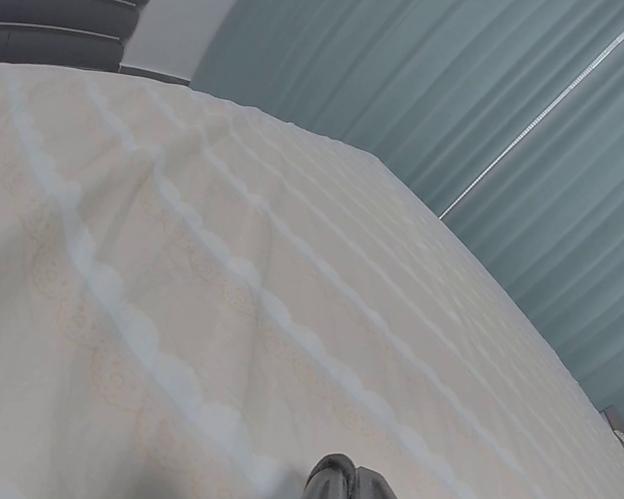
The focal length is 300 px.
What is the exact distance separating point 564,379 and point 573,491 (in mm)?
577

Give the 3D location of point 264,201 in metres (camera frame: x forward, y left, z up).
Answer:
(0.271, 0.042, 0.042)

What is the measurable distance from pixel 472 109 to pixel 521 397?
1.17m

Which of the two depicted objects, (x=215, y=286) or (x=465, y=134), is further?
(x=465, y=134)

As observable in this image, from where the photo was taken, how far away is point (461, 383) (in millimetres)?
237

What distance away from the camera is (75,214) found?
0.452 feet

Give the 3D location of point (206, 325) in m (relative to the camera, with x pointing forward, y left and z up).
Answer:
(0.137, 0.050, -0.034)

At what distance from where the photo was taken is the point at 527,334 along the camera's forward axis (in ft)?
2.13

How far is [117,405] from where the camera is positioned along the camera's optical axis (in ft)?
0.28

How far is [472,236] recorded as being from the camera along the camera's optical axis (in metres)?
1.17

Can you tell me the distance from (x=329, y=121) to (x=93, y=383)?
4.836 ft

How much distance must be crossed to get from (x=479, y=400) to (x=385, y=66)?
139.3cm

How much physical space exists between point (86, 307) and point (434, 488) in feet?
0.65

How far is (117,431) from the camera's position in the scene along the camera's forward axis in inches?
3.14

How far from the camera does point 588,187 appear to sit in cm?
91.9

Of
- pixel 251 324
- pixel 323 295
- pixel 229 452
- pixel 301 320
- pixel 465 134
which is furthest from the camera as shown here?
pixel 465 134

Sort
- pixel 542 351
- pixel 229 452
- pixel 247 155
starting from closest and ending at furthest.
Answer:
pixel 229 452 → pixel 247 155 → pixel 542 351

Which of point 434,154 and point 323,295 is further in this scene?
point 434,154

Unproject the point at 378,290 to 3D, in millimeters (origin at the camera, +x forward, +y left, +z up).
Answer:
(271, -60, -37)

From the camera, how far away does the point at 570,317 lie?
3.288 ft

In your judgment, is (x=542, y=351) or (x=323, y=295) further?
(x=542, y=351)

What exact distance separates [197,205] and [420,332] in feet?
0.71

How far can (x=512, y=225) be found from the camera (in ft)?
3.57
